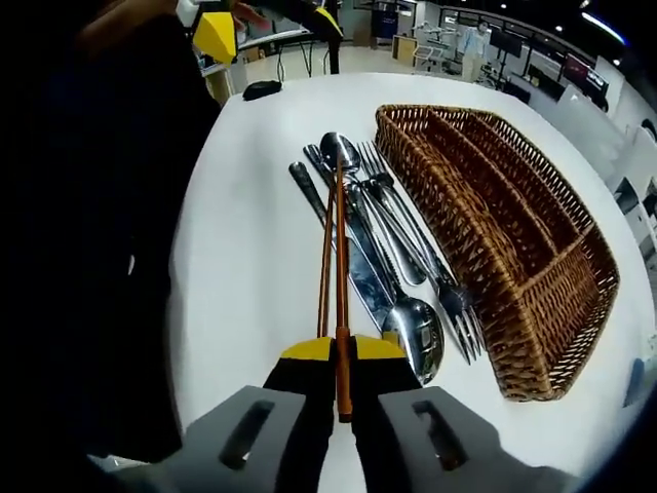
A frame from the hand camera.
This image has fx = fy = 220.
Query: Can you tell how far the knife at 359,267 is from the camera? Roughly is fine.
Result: About 7 inches.
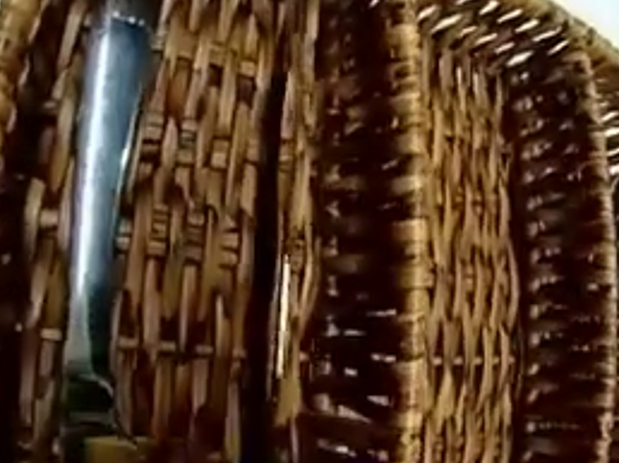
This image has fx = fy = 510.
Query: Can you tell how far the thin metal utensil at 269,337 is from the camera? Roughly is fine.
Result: About 5 inches.
